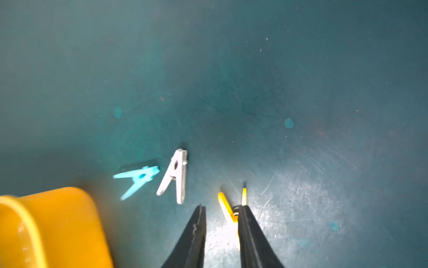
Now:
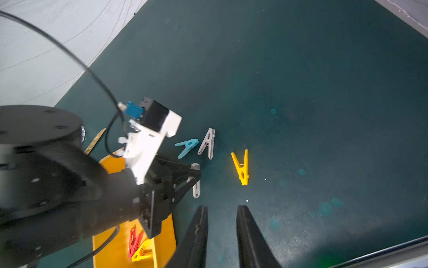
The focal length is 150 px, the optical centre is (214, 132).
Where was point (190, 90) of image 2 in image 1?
[138, 74]
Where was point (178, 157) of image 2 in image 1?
[121, 199]
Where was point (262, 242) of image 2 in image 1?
on the gripper
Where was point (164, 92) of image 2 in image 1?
[88, 75]
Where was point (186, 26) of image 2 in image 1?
out of view
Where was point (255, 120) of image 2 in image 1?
[258, 137]
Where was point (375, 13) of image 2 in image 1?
out of view
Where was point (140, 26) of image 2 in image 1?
out of view
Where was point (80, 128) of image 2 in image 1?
out of view
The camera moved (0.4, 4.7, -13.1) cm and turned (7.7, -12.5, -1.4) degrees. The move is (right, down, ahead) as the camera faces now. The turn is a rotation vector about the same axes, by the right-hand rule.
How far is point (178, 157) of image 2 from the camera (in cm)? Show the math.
Same point in image 1: (121, 199)
Lens distortion: small, but non-square pixels can throw off triangulation
Depth by eye ≈ 32.3 cm
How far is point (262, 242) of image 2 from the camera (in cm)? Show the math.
Same point in image 1: it moves with the camera, so can't triangulate
Depth by eye ≈ 6.6 cm
